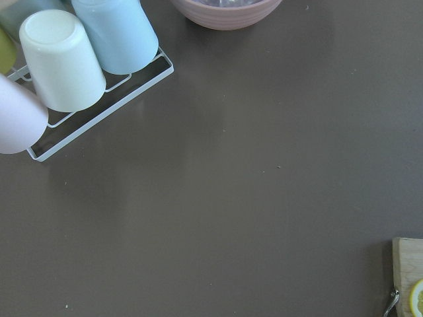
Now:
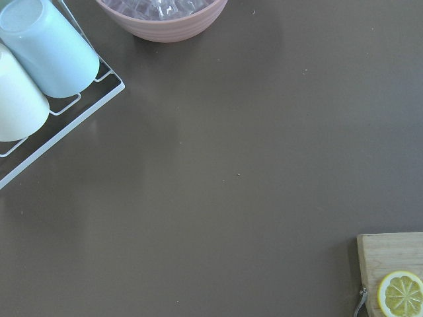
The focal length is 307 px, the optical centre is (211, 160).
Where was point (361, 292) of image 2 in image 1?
[392, 294]
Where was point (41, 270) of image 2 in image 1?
[80, 240]
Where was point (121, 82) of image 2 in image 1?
[171, 66]
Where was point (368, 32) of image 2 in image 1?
[420, 36]
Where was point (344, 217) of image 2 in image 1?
[381, 219]
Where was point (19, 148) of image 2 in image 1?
[67, 121]
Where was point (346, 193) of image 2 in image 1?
[385, 195]
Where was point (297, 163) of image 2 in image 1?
[338, 161]
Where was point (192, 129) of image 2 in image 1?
[235, 118]
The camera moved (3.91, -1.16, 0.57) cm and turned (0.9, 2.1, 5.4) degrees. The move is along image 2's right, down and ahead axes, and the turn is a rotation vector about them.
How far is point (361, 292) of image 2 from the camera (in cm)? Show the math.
In image 1: (392, 294)
Lens distortion: small
Without the rotation = (392, 294) rotated by (-0.9, -2.1, -5.4) degrees = (390, 280)
Shift in x = 390 - 361 = 29 px
Pixels from centre = 390 - 211 = 179 px
Depth = (focal length × move right - pixels from centre × move ahead) / shift = (307 × 3.91 - 179 × 0.57) / 29 = (1200.37 - 102.03) / 29 = 1098.34 / 29 = 37.9 cm
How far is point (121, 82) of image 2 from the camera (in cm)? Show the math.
In image 1: (171, 66)
Lens distortion: small
Without the rotation = (171, 66) rotated by (-0.9, -2.1, -5.4) degrees = (151, 75)
Shift in x = 151 - 121 = 30 px
Pixels from centre = 151 - 211 = -60 px
Depth = (focal length × move right - pixels from centre × move ahead) / shift = (307 × 3.91 - (-60) × 0.57) / 30 = (1200.37 - (-34.2)) / 30 = 1234.57 / 30 = 41.2 cm
